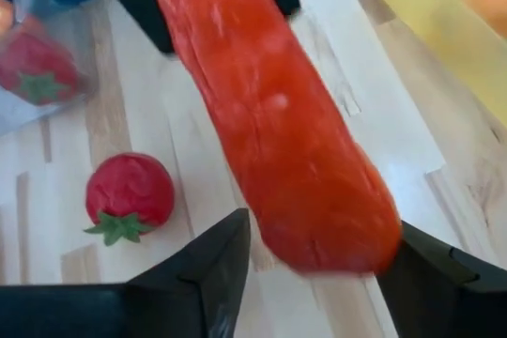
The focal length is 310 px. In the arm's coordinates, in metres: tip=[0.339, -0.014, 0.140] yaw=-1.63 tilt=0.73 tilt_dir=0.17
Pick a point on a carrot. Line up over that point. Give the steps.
Carrot: at (314, 189)
Spot straight below the gripper: (310, 223)
Offset right in the picture ≈ 0.006 m
Offset up in the picture ≈ 0.000 m
Picture right, in the arm's axes = (cos(yaw), sin(yaw)) = (cos(-1.63), sin(-1.63)) = (-0.059, -0.998)
Picture up, in the arm's axes = (-sin(yaw), cos(yaw)) = (0.998, -0.059)
Move = offset right * picture right + offset up * picture up = 0.006 * (-0.059, -0.998) + 0.000 * (0.998, -0.059) = (0.000, -0.006) m
Goal = tip + move = (0.339, -0.014) + (0.000, -0.006) = (0.339, -0.020) m
Distance to move = sqrt(0.000^2 + (-0.006)^2) = 0.006 m
Already lined up (within 0.02 m)? 0.006 < 0.02, so yes
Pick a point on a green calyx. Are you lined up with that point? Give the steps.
Green calyx: at (118, 228)
Spot straight below the gripper: (310, 223)
Offset right in the picture ≈ -0.154 m
Offset up in the picture ≈ 0.017 m
Picture right, in the arm's axes = (cos(yaw), sin(yaw)) = (cos(-1.63), sin(-1.63)) = (-0.059, -0.998)
Picture up, in the arm's axes = (-sin(yaw), cos(yaw)) = (0.998, -0.059)
Move = offset right * picture right + offset up * picture up = -0.154 * (-0.059, -0.998) + 0.017 * (0.998, -0.059) = (0.026, 0.153) m
Goal = tip + move = (0.339, -0.014) + (0.026, 0.153) = (0.365, 0.139) m
Distance to move = sqrt(0.026^2 + 0.153^2) = 0.155 m
Lined up (within 0.02 m)? 0.155 >= 0.02, so no
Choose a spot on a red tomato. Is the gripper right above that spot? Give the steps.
Red tomato: at (130, 198)
Spot straight below the gripper: (310, 223)
Offset right in the picture ≈ -0.139 m
Offset up in the picture ≈ 0.037 m
Picture right, in the arm's axes = (cos(yaw), sin(yaw)) = (cos(-1.63), sin(-1.63)) = (-0.059, -0.998)
Picture up, in the arm's axes = (-sin(yaw), cos(yaw)) = (0.998, -0.059)
Move = offset right * picture right + offset up * picture up = -0.139 * (-0.059, -0.998) + 0.037 * (0.998, -0.059) = (0.045, 0.137) m
Goal = tip + move = (0.339, -0.014) + (0.045, 0.137) = (0.384, 0.123) m
Distance to move = sqrt(0.045^2 + 0.137^2) = 0.144 m
Lined up (within 0.02 m)? 0.144 >= 0.02, so no
